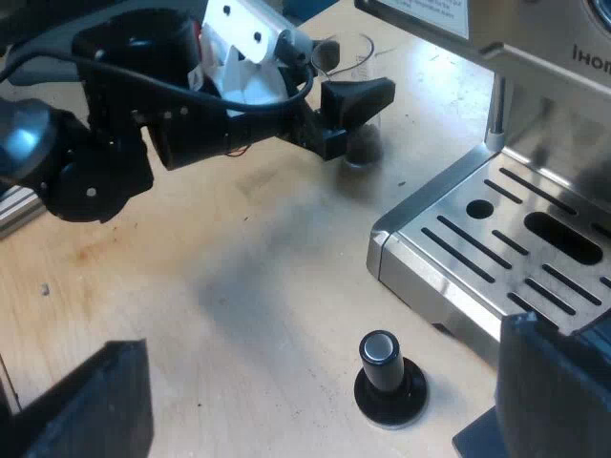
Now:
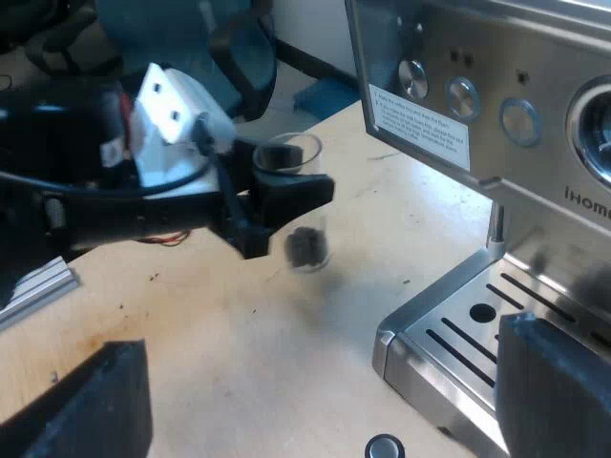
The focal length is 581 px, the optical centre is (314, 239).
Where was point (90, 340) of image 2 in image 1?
[79, 252]
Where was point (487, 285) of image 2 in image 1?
[485, 181]
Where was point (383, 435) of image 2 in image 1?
[377, 331]
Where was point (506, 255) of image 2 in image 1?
[505, 149]
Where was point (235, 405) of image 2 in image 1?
[229, 311]
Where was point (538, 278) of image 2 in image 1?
[539, 171]
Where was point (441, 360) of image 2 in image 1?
[437, 258]
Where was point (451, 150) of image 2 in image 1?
[447, 16]
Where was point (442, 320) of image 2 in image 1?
[438, 217]
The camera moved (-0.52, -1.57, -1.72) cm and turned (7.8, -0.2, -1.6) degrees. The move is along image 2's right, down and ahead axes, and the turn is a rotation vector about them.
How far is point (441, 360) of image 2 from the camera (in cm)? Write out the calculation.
Match in image 1: (437, 258)
Lens distortion: small
Without the rotation = (437, 258) rotated by (-7.8, 0.2, 1.6) degrees = (439, 342)
Shift in y = 342 − 360 = -18 px
Pixels from centre = 342 − 239 = 103 px
Depth = (focal length × move down − pixels from centre × move ahead) ÷ shift = (581 × (-1.57) − 103 × (-1.72)) ÷ (-18) = (-912.17 − (-177.16)) ÷ (-18) = -735.01 ÷ (-18) = 40.8 cm
